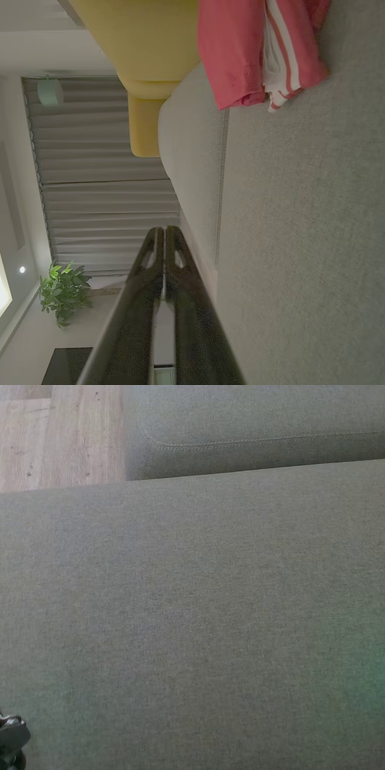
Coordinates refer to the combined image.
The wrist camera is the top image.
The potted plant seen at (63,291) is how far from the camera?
295 cm
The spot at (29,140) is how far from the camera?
314 cm
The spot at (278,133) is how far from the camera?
24 cm
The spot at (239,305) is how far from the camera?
32 cm
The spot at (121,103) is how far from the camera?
333 cm
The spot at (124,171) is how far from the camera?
356 cm
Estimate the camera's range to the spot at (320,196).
19 cm
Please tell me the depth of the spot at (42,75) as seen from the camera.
295 cm
